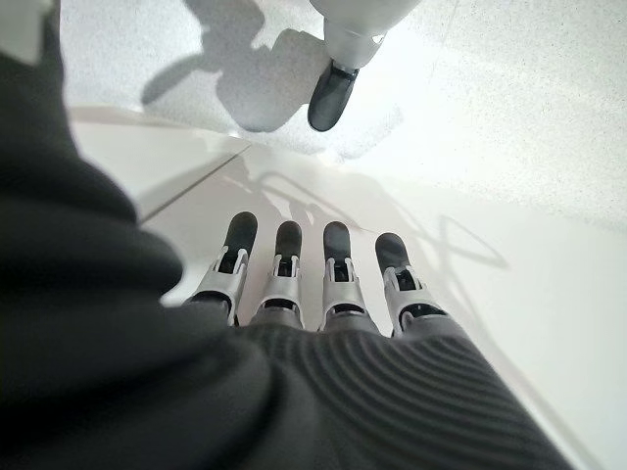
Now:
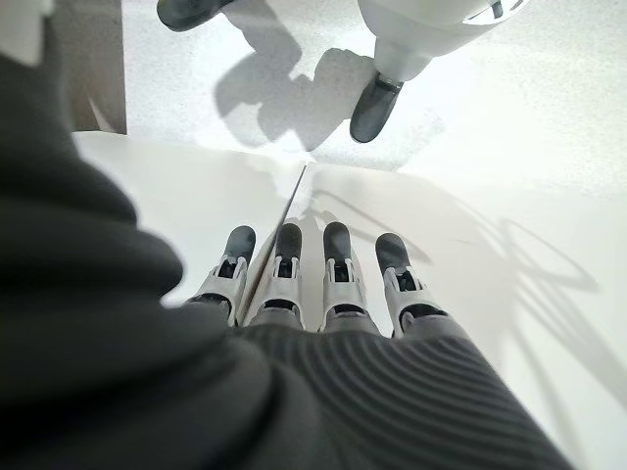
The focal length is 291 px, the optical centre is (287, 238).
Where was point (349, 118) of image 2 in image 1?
[307, 104]
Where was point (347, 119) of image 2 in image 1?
[305, 105]
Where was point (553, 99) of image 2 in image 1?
[494, 109]
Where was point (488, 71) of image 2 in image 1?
[439, 75]
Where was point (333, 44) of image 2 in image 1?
[291, 23]
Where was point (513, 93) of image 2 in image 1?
[460, 99]
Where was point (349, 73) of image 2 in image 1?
[306, 57]
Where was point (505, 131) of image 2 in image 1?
[448, 136]
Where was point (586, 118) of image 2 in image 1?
[522, 131]
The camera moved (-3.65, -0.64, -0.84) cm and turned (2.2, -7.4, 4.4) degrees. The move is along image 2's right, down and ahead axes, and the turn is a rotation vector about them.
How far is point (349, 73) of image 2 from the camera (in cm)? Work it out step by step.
In image 1: (306, 57)
Lens distortion: small
With the camera's turn undone = (306, 57) rotated by (-2.2, 7.4, -4.4) degrees = (330, 67)
Shift in x = 330 - 349 = -19 px
Pixels from centre = 330 - 287 = 43 px
Depth = (focal length * move right - pixels from centre * move ahead) / shift = (291 * (-3.65) - 43 * (-0.84)) / (-19) = (-1062.15 - (-36.12)) / (-19) = -1026.03 / (-19) = 54.0 cm
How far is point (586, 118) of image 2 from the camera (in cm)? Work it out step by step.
In image 1: (522, 131)
Lens distortion: too large to triangulate
Estimated depth: about 53.5 cm
